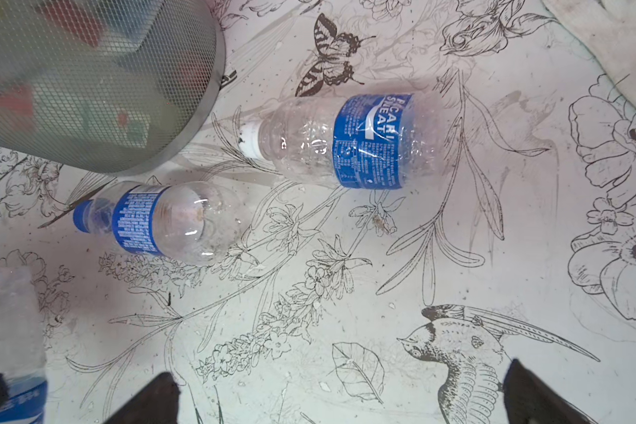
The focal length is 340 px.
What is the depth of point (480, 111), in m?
0.27
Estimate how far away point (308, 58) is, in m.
0.33
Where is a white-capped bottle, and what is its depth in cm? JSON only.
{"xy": [365, 141], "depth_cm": 22.4}
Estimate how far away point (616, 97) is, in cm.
24.4
